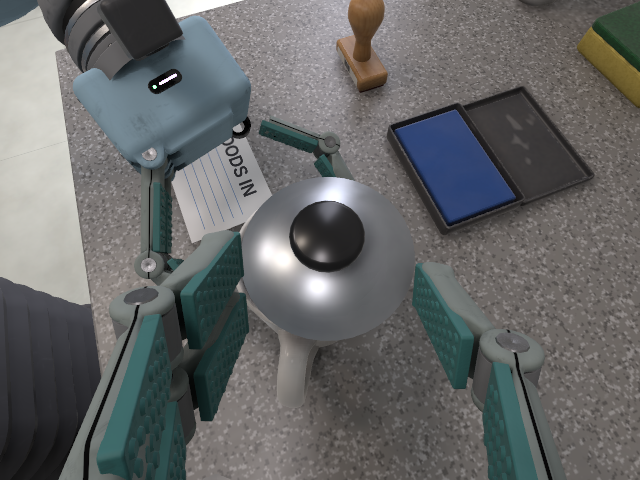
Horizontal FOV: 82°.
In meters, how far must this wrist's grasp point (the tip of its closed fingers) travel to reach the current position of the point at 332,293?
0.04

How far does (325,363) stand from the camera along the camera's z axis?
264mm

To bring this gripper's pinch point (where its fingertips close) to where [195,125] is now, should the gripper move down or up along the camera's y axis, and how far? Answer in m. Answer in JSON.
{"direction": "up", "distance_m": 0.087}

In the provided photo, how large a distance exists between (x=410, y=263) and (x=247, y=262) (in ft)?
0.28

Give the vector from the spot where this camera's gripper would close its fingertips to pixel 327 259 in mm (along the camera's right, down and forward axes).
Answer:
(0, -14, 34)

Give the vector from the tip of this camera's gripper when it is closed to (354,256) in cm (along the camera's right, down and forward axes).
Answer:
(1.2, -1.5, 3.6)

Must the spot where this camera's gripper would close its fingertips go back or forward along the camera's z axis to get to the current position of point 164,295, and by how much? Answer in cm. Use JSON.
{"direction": "back", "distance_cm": 4.0}

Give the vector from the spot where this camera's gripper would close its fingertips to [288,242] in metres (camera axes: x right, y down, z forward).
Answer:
(-0.019, -0.022, 0.054)

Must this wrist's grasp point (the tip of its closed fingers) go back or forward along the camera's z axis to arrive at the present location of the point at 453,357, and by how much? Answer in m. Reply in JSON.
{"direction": "back", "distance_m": 0.028}

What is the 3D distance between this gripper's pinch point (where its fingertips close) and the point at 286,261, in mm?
56

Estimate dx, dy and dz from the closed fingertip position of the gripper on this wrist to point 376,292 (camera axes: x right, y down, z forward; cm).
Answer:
(2.4, 0.3, 4.7)

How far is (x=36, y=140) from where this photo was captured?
147.9 centimetres

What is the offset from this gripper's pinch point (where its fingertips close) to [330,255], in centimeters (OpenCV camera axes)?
(0.1, -1.6, 3.4)

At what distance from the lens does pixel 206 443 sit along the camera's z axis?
24.6 cm

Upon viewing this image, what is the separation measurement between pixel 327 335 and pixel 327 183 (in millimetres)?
83

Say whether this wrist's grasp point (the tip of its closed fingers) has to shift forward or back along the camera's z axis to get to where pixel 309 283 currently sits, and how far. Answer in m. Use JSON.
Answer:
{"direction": "forward", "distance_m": 0.046}

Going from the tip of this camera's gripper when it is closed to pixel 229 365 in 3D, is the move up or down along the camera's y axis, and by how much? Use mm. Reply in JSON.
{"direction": "down", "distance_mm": 21}

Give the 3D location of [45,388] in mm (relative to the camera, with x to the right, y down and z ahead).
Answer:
(-395, 214, 527)

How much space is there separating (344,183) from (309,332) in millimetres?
84

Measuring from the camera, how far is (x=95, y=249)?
11.89 inches
